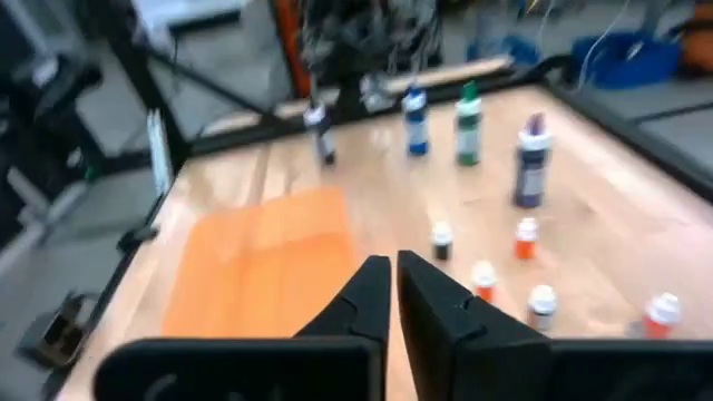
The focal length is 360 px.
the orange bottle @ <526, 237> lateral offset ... right 16.1 cm
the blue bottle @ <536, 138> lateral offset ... right 18.3 cm
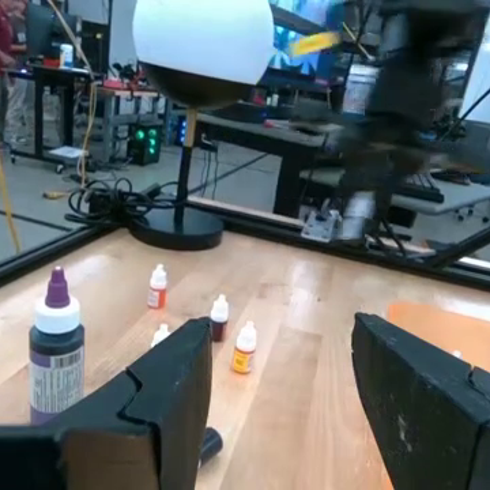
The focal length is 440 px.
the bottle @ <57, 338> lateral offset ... left 12.4 cm
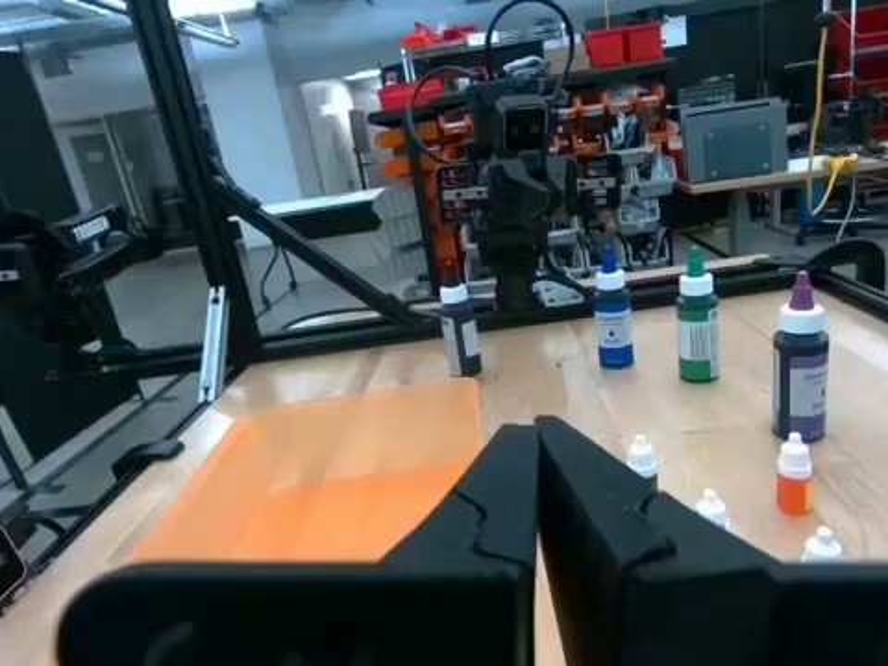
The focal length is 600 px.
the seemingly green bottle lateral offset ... right 17.4 cm
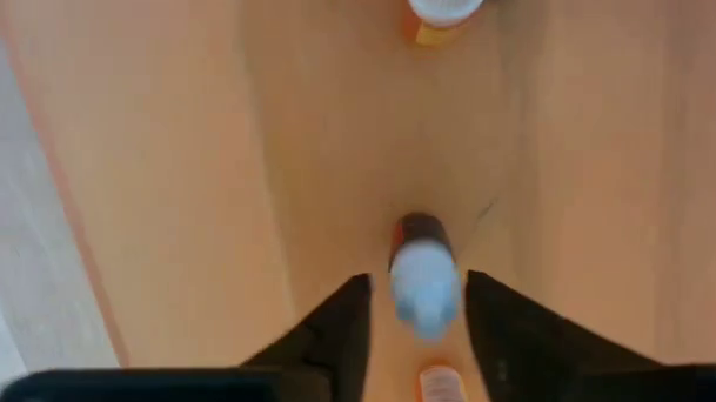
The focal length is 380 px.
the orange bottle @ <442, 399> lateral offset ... right 1.1 cm
